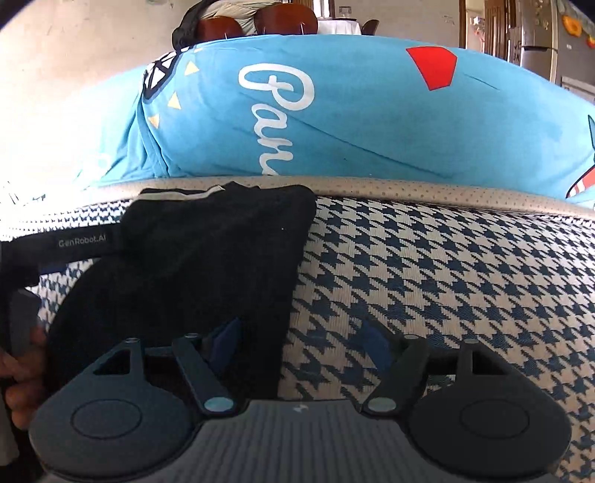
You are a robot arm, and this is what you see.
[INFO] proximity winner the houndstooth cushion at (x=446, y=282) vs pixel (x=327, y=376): pixel (x=327, y=376)
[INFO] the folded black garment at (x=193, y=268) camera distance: 17.2 cm
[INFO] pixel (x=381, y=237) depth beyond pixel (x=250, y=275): 4.1 cm
